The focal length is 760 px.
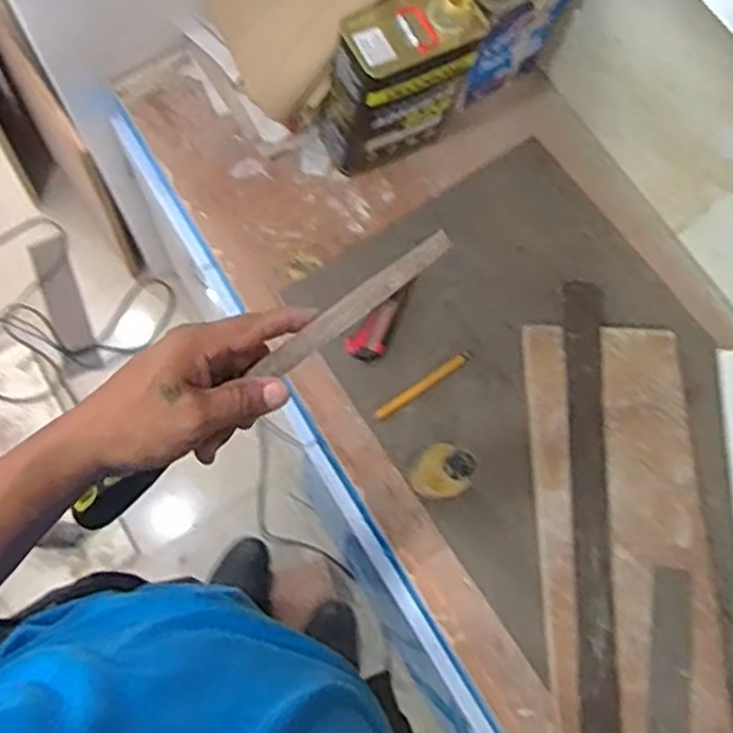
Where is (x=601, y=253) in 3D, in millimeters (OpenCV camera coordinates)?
(320, -157, 1062)

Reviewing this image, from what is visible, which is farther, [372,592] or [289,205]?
[372,592]

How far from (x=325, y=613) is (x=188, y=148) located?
35.11 inches

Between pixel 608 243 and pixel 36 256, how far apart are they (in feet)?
4.573

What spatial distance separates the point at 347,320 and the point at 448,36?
546 mm

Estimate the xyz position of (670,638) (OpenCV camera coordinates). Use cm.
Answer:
(34.9, 31.0, 96.5)

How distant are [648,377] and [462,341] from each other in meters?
0.240

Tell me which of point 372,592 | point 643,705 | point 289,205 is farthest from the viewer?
point 372,592

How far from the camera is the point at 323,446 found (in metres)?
1.021

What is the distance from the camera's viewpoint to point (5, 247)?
1840mm

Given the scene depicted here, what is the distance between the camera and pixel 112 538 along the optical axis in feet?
5.378

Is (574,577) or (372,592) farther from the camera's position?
(372,592)

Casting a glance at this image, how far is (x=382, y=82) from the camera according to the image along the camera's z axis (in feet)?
2.768

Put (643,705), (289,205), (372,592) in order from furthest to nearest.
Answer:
(372,592) > (289,205) > (643,705)

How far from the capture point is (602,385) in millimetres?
1042

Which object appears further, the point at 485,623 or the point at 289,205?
the point at 289,205

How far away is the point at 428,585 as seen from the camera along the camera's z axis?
3.193 feet

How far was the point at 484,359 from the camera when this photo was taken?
1042mm

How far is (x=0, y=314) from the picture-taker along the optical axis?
174.7 cm

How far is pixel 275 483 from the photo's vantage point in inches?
69.28

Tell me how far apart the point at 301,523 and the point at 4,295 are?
0.923m

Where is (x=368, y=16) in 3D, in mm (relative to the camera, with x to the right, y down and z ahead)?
(3, -408, 850)

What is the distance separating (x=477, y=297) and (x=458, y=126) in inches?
10.85
